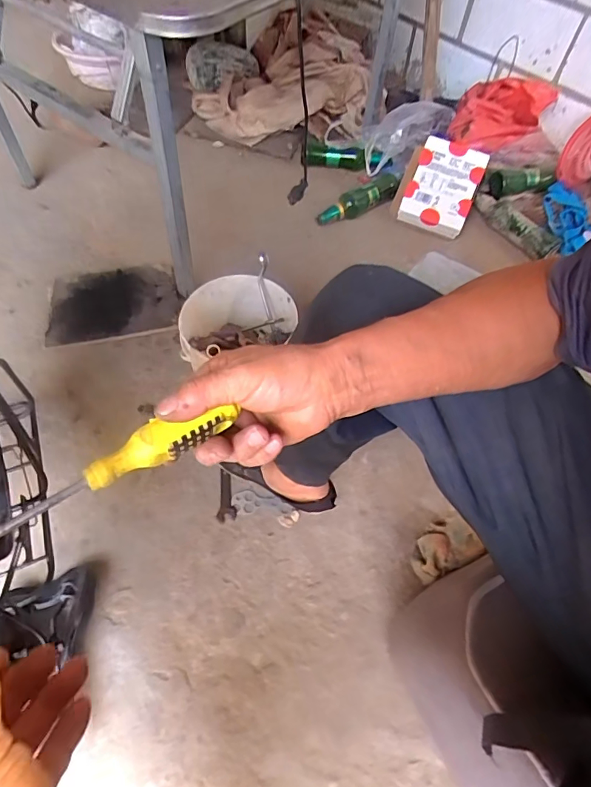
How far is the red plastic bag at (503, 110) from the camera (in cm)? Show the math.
Edges: (459, 100), (557, 100)
Physical span ~ 24.4 cm
Span in pixels = 557 - 459 = 98 px
Focal length ~ 460 px
Depth = focal length * physical span / span in pixels = 460 * 24.4 / 98 = 114.5 cm
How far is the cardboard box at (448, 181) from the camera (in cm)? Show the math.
Edges: (456, 144), (423, 230)
Physical span ~ 23.6 cm
Span in pixels = sqrt((456 - 423)**2 + (230 - 144)**2) = 92 px
Depth = focal length * physical span / span in pixels = 460 * 23.6 / 92 = 118.0 cm
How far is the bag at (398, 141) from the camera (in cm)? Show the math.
Edges: (364, 159), (452, 108)
Physical span ~ 27.1 cm
Span in pixels = sqrt((452 - 364)**2 + (159 - 108)**2) = 102 px
Depth = focal length * physical span / span in pixels = 460 * 27.1 / 102 = 122.2 cm
